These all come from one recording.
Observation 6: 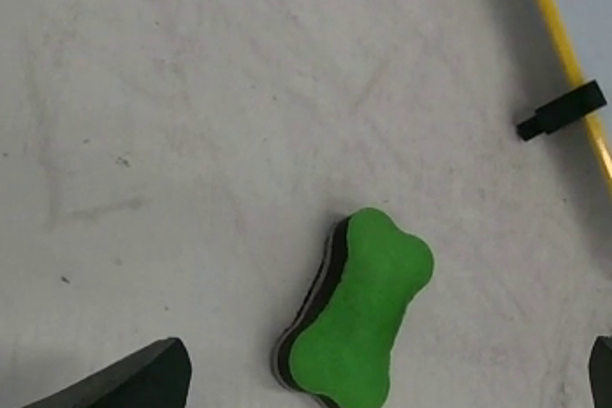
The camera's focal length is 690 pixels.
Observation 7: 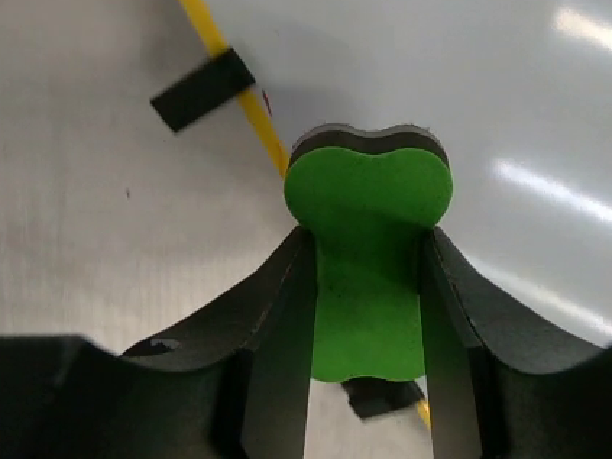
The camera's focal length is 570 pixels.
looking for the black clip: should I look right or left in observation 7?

Left

